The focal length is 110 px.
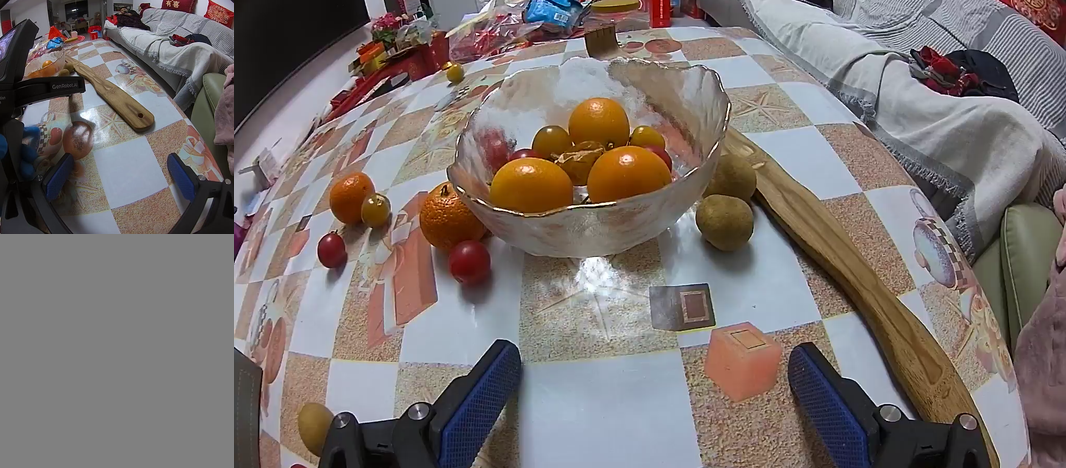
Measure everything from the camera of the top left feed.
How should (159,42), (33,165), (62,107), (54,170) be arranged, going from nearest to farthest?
1. (54,170)
2. (33,165)
3. (62,107)
4. (159,42)

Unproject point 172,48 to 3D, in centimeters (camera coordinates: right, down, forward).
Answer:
(42.0, -53.7, 65.8)

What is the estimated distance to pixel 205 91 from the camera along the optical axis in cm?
43.6

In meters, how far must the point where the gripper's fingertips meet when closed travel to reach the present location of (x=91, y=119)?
0.059

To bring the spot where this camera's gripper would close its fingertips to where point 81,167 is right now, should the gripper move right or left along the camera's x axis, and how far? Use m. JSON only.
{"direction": "left", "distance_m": 0.043}

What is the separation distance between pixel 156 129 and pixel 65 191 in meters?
0.128

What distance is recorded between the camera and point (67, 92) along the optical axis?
4.19 inches

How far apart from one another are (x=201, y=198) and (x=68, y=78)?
6.00 inches

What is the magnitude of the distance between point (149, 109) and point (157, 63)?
2.826 ft

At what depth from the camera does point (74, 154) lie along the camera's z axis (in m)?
0.116

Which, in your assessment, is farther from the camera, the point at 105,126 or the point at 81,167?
the point at 105,126

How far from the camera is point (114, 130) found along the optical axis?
5.27 inches

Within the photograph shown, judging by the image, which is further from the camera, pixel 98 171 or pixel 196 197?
pixel 98 171

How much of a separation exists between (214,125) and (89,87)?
560 millimetres

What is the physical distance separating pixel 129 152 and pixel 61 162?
7.1cm

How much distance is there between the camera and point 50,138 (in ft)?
0.418

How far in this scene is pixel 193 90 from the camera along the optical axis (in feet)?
1.771

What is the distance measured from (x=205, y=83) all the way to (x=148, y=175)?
59.3cm

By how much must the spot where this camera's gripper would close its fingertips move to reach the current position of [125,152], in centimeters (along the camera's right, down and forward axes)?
(0.5, -0.5, -1.1)

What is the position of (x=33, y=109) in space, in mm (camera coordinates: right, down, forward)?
(-156, -17, 164)

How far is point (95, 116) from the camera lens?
0.149 m

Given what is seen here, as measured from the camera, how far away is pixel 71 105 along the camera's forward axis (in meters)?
0.165

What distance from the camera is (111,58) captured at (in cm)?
25.2

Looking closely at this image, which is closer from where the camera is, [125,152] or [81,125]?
[125,152]

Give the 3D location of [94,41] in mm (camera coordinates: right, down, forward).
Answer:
(-99, -329, 394)

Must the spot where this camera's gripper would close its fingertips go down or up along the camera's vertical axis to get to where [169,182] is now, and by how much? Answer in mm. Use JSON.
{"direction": "down", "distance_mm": 23}

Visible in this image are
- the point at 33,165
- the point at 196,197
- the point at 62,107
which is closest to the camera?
the point at 196,197
